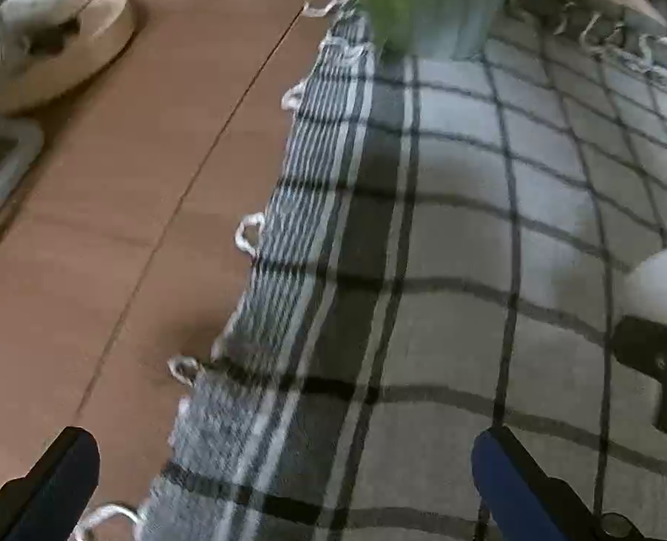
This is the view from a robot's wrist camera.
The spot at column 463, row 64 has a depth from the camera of 309mm.
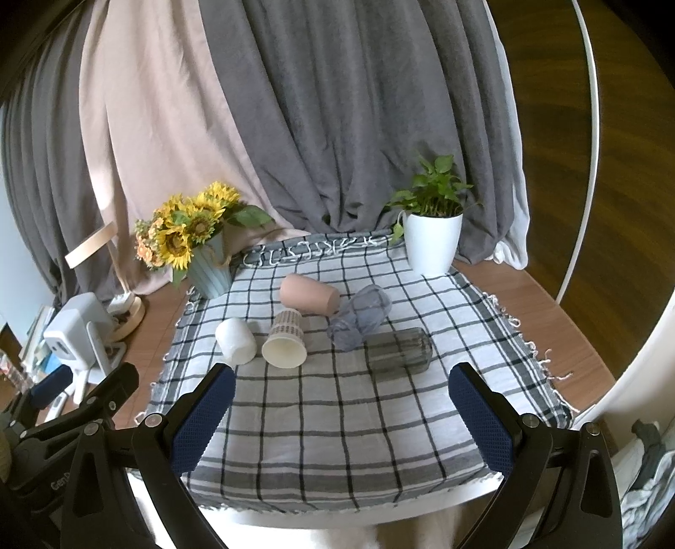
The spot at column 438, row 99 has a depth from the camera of 424mm.
